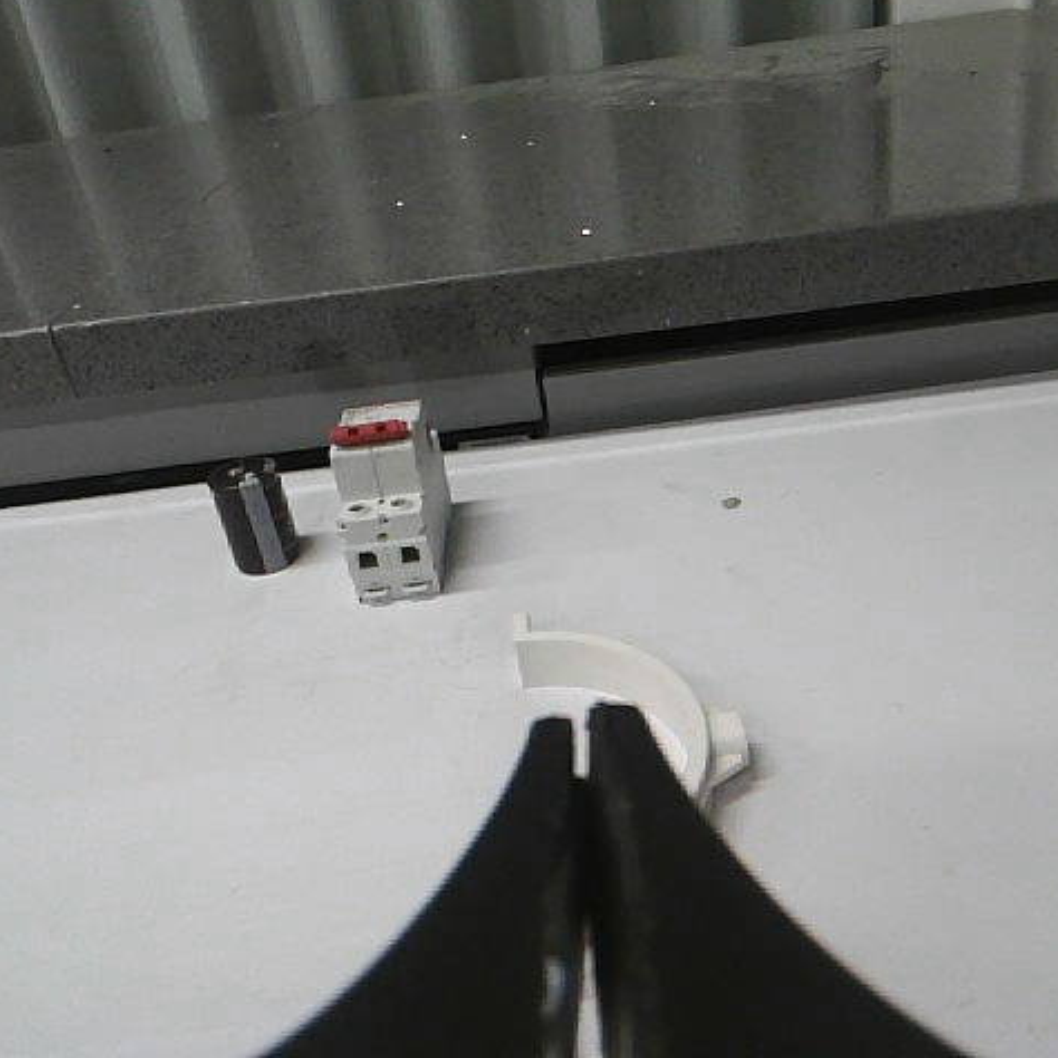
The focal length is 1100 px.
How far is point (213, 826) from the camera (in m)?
0.362
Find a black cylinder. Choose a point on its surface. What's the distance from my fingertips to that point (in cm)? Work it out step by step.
Where the fingertips would meet: pixel (605, 798), depth: about 11.7 cm
Black cylinder: pixel (244, 487), depth: about 47.4 cm
Forward = object depth - fingertip depth = 47.4 - 11.7 = 35.7 cm
Right of the fingertips: about -14.6 cm
Down from the fingertips: about -3.6 cm
Straight-line distance = sqrt(forward^2 + right^2 + down^2) = sqrt(35.7^2 + (-14.6)^2 + (-3.6)^2) = 38.7 cm
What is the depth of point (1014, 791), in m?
0.332
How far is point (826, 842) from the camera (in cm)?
32.3
